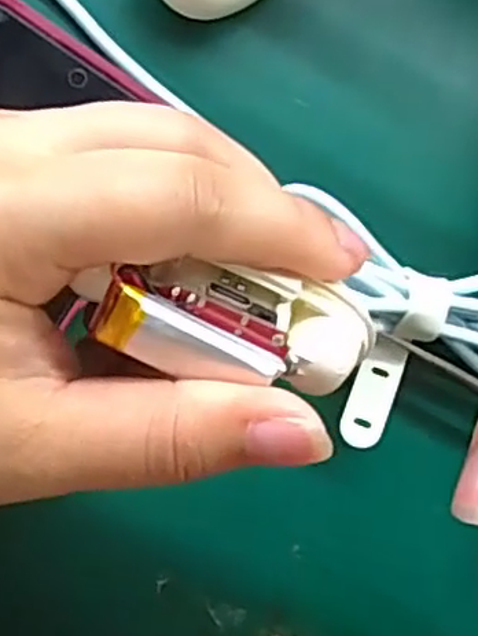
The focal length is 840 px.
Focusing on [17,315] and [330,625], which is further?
[330,625]

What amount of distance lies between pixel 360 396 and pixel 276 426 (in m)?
0.123

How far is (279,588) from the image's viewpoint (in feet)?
0.902

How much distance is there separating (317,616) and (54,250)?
18.1 centimetres

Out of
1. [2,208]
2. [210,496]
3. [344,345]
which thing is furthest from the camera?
[210,496]

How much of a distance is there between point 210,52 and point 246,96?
1.8cm

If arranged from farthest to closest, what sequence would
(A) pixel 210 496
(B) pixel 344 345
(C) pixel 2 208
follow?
(A) pixel 210 496, (B) pixel 344 345, (C) pixel 2 208

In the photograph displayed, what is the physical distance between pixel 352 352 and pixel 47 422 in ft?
0.203

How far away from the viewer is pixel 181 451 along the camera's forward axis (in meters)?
0.152

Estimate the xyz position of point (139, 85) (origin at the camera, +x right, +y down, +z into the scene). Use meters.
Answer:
(-0.031, -0.071, 0.255)

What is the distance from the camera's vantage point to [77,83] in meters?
0.246

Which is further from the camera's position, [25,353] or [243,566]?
[243,566]

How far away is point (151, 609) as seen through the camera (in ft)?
0.878

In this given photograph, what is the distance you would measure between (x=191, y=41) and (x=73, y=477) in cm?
16.4

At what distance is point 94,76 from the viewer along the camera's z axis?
0.812ft

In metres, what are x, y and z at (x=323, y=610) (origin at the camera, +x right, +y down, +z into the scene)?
(0.026, 0.093, 0.276)

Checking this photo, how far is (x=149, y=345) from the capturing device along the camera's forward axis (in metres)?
0.155

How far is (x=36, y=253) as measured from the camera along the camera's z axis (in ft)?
0.460

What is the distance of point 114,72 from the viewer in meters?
0.251

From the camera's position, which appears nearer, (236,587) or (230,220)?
(230,220)

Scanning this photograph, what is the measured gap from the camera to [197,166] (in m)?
0.147

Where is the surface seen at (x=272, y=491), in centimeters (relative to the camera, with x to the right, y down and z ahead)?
(1.0, 5.5, 27.4)

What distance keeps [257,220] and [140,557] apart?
0.500 ft
